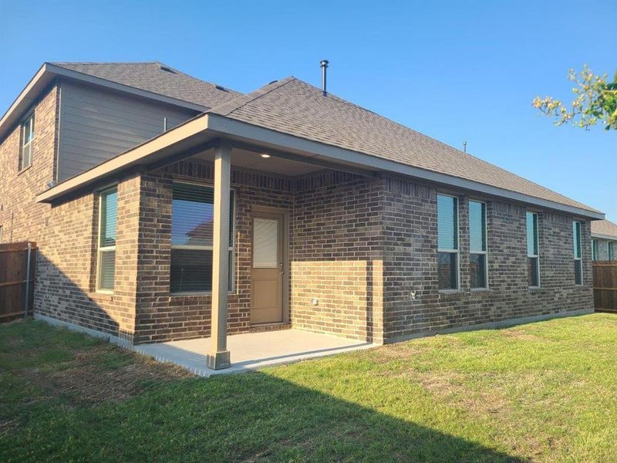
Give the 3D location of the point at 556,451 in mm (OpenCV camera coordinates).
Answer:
(1908, 1694, 3539)

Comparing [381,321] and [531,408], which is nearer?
[531,408]

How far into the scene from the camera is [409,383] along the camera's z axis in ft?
17.1

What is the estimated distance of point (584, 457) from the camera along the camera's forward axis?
11.3 ft

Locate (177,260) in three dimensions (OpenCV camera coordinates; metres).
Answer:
(-2.15, 0.48, 7.57)

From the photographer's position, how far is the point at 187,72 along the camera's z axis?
15391 millimetres

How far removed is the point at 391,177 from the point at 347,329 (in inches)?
107

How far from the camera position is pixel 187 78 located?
14586 mm

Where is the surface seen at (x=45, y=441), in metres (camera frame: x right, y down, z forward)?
(-2.11, 1.68, 3.70)

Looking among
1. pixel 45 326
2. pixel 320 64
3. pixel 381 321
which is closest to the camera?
pixel 381 321

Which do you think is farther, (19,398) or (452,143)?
(452,143)

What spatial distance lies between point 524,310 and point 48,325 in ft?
34.8

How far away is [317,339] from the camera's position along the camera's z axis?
25.6ft

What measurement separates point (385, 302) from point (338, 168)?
7.55 ft

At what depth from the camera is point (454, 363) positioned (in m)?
6.14

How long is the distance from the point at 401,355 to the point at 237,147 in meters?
3.70

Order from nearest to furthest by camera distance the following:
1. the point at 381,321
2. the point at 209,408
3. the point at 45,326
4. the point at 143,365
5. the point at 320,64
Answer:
the point at 209,408
the point at 143,365
the point at 381,321
the point at 45,326
the point at 320,64

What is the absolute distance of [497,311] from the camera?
10.0 m

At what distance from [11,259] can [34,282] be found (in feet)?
2.42

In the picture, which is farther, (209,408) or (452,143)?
(452,143)

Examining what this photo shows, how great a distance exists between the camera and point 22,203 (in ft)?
40.7

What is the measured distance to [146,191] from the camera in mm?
7219

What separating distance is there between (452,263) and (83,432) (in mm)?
7212
